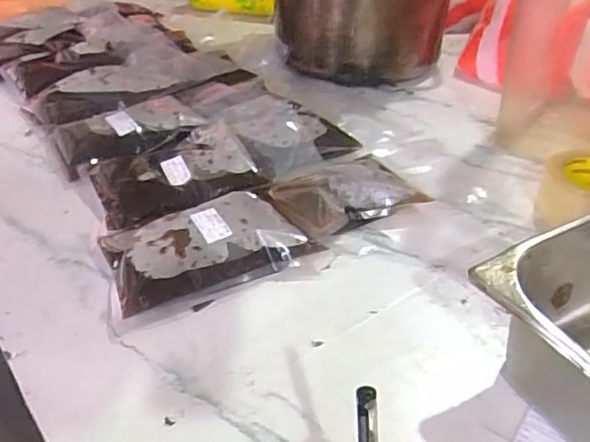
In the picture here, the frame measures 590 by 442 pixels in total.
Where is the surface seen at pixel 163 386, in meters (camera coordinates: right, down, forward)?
(-0.101, 0.127, 0.443)

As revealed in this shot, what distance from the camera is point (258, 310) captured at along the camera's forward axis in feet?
1.67

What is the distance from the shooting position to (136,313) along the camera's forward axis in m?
0.50

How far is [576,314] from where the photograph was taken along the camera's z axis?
1.612ft

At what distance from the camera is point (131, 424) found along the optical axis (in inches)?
16.41

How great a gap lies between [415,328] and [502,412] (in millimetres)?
100

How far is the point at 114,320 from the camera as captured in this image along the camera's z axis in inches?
19.49

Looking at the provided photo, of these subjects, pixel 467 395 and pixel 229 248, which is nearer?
pixel 467 395

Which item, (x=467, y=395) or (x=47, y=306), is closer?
(x=467, y=395)

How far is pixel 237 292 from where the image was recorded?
20.59 inches

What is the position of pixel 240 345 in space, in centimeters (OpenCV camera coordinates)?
(-4.5, 10.3, 47.7)

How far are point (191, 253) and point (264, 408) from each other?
167mm

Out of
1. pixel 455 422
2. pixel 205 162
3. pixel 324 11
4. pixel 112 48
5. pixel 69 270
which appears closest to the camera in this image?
pixel 455 422

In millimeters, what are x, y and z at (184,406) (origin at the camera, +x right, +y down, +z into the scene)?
(-82, 138, 430)

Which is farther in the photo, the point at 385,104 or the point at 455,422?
the point at 385,104

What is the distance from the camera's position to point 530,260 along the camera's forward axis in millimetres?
422

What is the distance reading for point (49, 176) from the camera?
70.2cm

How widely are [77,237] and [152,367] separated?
20.5 cm

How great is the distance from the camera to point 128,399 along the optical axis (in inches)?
17.05

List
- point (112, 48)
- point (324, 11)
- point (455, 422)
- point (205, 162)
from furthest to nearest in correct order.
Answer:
point (112, 48) → point (324, 11) → point (205, 162) → point (455, 422)

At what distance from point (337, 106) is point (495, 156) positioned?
11.27 inches

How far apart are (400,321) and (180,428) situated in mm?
206

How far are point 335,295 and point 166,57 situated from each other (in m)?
0.57
